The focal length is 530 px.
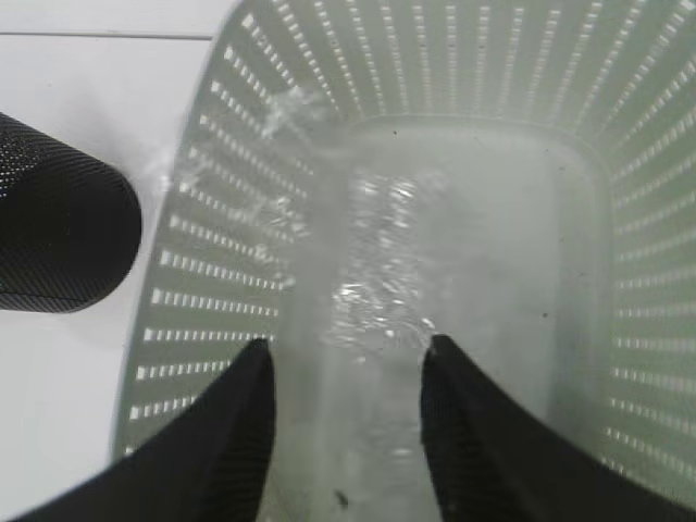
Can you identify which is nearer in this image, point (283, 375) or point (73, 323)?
point (283, 375)

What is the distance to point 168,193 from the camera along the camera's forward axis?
0.514 ft

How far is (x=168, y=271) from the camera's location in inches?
6.33

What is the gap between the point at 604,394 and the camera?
200 millimetres

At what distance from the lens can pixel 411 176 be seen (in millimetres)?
233

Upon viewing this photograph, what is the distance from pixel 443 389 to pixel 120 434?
9.7cm

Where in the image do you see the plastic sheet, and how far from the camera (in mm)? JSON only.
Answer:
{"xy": [374, 282], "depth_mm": 229}

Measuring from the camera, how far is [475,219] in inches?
8.82

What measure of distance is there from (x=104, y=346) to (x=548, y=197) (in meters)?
0.212

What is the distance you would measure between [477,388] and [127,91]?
0.253m

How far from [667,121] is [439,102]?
0.084 metres

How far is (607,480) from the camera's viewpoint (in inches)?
2.64

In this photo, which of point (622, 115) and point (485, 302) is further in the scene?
point (485, 302)

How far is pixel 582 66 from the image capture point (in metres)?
0.184

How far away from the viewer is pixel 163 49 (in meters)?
0.279

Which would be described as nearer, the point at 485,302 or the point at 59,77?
the point at 485,302

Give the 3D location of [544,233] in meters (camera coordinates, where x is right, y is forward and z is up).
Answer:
(0.078, 0.217, 0.003)

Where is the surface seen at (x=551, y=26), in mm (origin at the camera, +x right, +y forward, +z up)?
(64, 172, 68)
